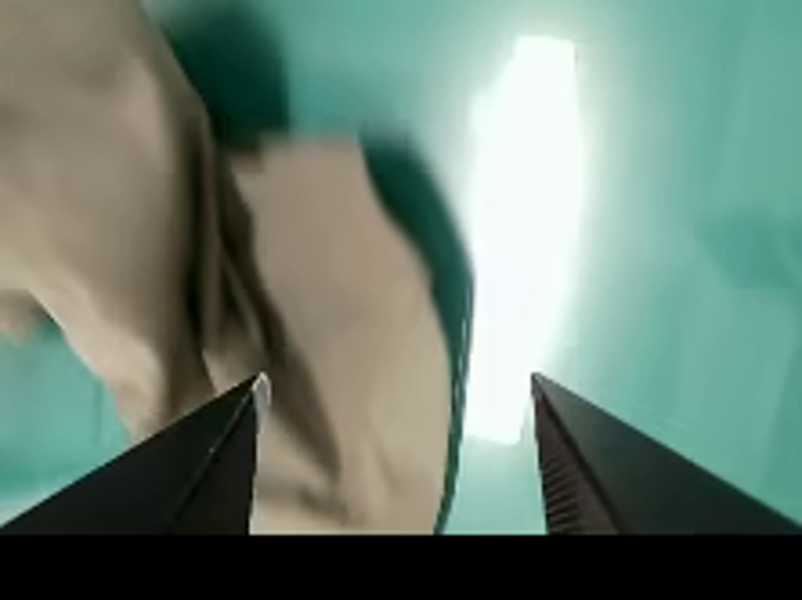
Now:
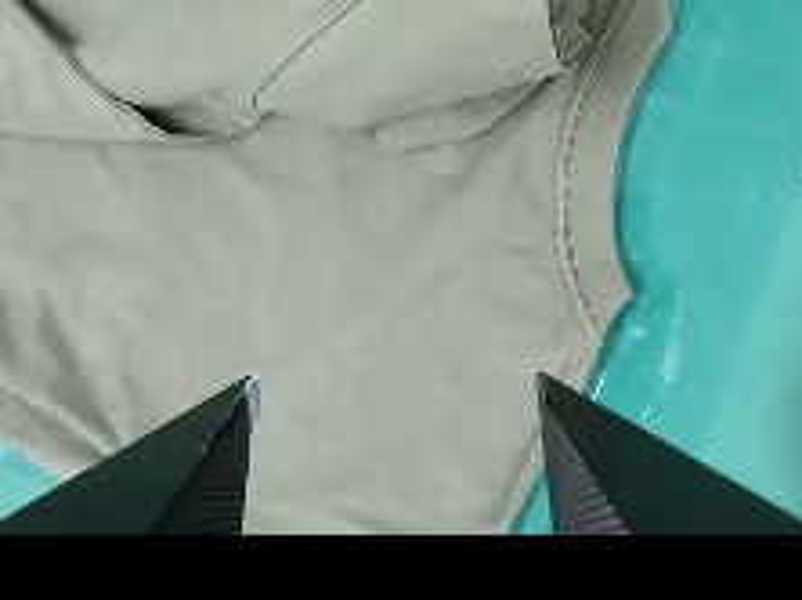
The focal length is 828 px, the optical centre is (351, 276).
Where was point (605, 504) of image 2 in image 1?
on the gripper
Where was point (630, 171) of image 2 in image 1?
out of view
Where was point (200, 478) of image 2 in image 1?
on the gripper
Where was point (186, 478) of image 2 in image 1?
on the gripper
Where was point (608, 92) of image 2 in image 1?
out of view
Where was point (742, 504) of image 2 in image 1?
on the gripper
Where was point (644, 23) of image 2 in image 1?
out of view
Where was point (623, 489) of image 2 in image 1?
on the gripper
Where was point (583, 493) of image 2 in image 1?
on the gripper
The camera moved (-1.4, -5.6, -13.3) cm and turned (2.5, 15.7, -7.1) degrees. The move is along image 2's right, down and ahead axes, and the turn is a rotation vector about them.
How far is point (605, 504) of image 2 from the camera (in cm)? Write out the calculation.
In image 1: it moves with the camera, so can't triangulate
Depth ≈ 12.5 cm
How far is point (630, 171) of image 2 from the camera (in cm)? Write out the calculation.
In image 1: out of view, so can't triangulate
Depth ≈ 38.2 cm
